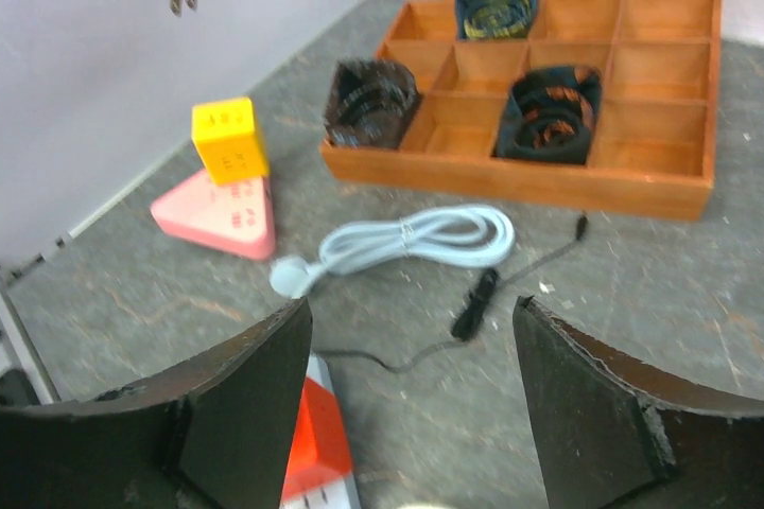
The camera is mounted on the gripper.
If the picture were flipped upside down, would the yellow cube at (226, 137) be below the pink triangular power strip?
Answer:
yes
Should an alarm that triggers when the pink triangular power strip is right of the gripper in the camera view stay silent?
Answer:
yes
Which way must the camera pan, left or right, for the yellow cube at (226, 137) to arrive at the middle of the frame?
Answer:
left
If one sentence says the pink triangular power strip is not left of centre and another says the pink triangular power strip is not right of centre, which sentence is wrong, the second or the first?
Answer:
the first
